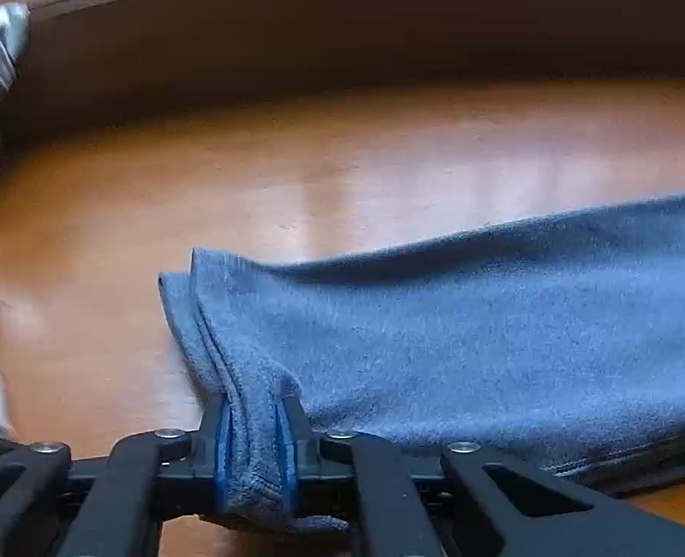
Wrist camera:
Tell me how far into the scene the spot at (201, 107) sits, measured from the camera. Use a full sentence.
From where the picture was taken, the spot at (201, 107) is about 36.1 centimetres away.
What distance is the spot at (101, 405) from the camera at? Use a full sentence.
Seen from the camera, the spot at (101, 405) lies at a depth of 17.2 centimetres.
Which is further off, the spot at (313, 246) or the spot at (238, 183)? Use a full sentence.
Between the spot at (238, 183) and the spot at (313, 246), the one that lies farther from the camera is the spot at (238, 183).
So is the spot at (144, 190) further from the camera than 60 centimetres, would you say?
no
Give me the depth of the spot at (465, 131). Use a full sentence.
Judging by eye, the spot at (465, 131) is 30.3 centimetres from the camera.
